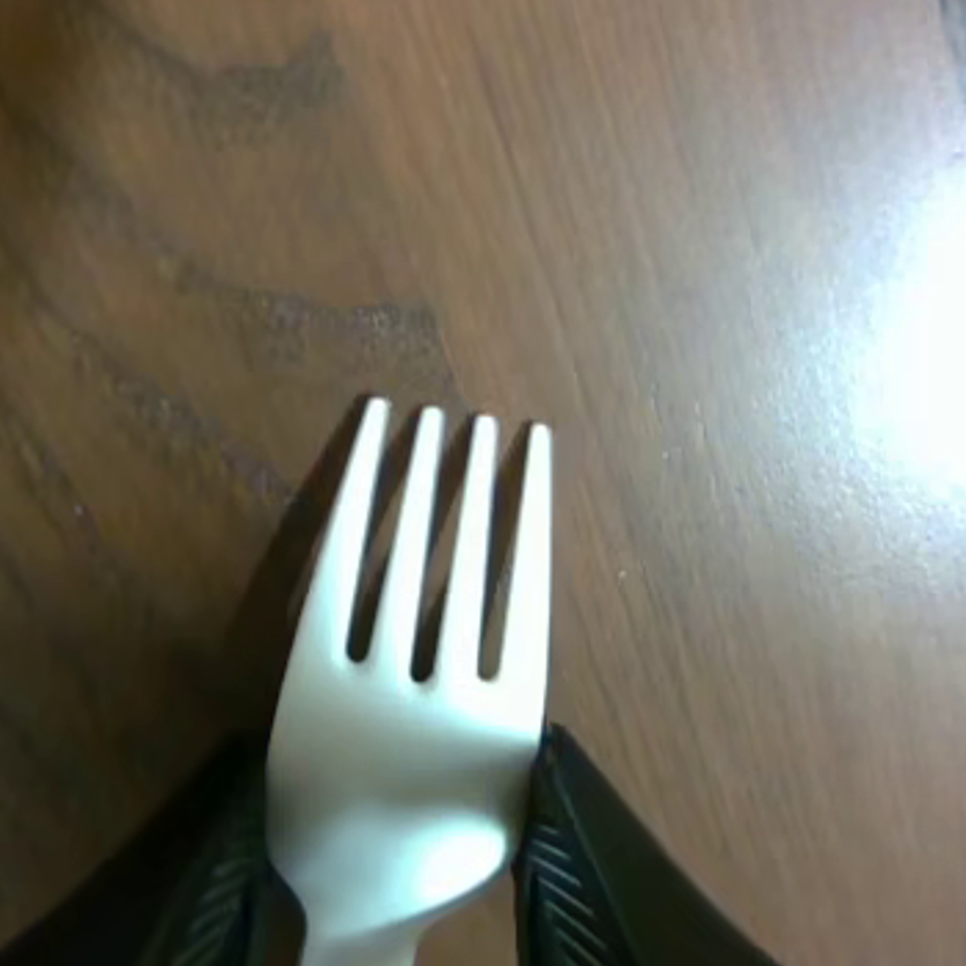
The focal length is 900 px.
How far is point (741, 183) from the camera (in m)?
0.08
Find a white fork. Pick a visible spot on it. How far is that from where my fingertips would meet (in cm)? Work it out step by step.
Where the fingertips would meet: pixel (387, 797), depth ≈ 9.5 cm
White fork: pixel (401, 752), depth ≈ 8.8 cm
Forward = object depth - fingertip depth = 8.8 - 9.5 = -0.7 cm
Right of the fingertips ≈ 0.1 cm
Down from the fingertips ≈ -0.7 cm
Straight-line distance = √(forward² + right² + down²) = √((-0.7)² + 0.1² + (-0.7)²) = 1.0 cm
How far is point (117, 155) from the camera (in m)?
0.08
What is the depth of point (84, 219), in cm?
8.3
